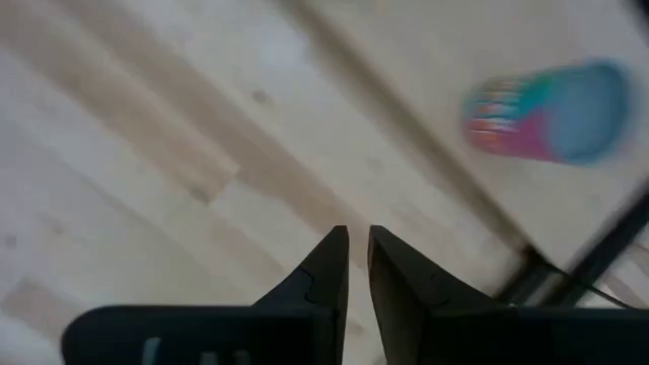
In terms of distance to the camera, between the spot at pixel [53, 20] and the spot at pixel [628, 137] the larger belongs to the spot at pixel [628, 137].
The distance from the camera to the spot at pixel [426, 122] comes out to 274 mm.
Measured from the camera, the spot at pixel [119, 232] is 280 mm away.
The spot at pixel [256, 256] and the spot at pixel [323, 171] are 101 mm apart.
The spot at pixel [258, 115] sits 288 mm from the camera.
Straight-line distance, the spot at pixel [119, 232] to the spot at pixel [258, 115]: 155 mm.
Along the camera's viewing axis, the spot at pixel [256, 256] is 309 mm out.
